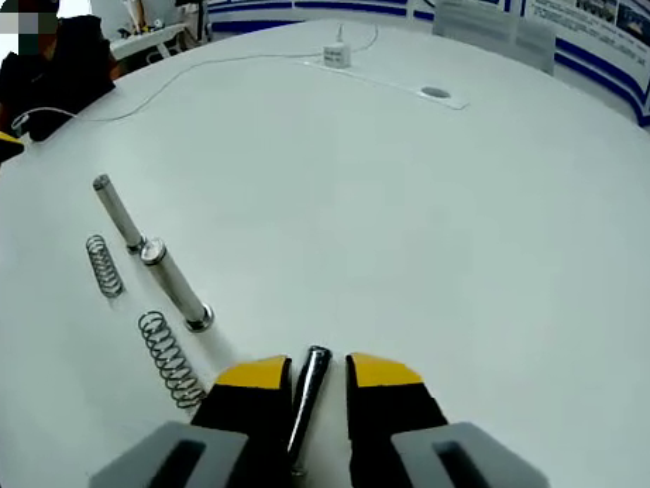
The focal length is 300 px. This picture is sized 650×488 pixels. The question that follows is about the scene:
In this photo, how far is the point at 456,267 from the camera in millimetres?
165

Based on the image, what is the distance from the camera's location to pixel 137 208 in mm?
204

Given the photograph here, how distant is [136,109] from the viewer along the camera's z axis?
1.168 feet

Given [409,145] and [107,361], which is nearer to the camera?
[107,361]

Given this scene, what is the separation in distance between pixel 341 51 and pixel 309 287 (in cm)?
38.7

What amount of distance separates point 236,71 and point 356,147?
32.9 centimetres

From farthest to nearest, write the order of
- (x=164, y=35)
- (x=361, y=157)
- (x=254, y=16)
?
(x=254, y=16)
(x=164, y=35)
(x=361, y=157)

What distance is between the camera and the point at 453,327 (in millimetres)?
140

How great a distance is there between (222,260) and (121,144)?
24.4cm

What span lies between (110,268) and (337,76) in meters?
0.382

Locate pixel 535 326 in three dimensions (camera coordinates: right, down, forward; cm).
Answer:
(11.9, 5.0, 13.4)

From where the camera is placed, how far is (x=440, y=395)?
0.117 metres

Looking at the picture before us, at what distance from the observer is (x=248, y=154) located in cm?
24.7

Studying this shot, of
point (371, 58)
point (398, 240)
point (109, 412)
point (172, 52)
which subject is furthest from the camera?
point (172, 52)

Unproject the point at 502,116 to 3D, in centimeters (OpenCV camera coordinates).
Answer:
(23.5, -16.1, 31.2)

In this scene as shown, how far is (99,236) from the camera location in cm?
17.1

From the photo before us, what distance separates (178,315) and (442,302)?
142 millimetres

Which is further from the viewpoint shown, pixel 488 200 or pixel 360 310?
pixel 488 200

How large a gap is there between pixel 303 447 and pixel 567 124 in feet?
1.711

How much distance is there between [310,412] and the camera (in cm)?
11.1

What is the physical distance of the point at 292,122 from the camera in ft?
0.935

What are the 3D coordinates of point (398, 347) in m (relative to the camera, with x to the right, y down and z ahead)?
(0.035, 0.051, 0.135)
